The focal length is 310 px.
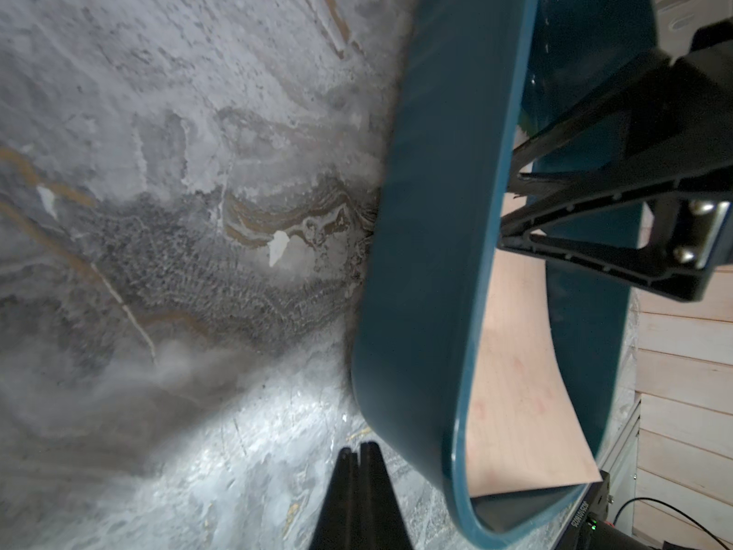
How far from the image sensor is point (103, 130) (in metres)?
0.082

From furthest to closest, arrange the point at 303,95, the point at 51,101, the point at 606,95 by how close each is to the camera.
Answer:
the point at 606,95 → the point at 303,95 → the point at 51,101

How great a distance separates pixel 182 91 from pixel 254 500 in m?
0.134

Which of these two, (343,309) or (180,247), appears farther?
(343,309)

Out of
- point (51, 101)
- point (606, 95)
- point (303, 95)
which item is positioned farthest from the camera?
point (606, 95)

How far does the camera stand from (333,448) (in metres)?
0.137

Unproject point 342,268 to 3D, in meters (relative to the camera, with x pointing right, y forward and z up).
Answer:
(-0.011, 0.134, 0.003)

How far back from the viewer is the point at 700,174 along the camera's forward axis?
0.098 meters

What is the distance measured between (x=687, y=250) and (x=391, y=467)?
15.1cm

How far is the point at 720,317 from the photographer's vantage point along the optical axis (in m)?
0.471

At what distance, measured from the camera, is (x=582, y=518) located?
0.379 metres

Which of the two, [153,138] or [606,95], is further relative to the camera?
[606,95]

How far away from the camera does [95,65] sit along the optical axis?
3.16 inches

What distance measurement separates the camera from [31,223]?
0.074 meters

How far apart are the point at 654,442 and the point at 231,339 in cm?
77.1

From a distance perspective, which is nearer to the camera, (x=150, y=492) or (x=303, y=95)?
(x=150, y=492)

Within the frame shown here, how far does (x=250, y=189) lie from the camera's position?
0.107 m

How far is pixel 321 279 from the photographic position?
0.127 metres

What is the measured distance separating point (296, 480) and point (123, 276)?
0.319 ft

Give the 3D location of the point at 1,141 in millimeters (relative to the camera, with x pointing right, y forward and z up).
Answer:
(-85, 71, 29)

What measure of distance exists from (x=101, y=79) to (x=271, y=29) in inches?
2.17

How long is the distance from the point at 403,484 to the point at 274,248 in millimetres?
140

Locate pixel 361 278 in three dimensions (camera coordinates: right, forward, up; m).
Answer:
(-0.002, 0.141, -0.002)
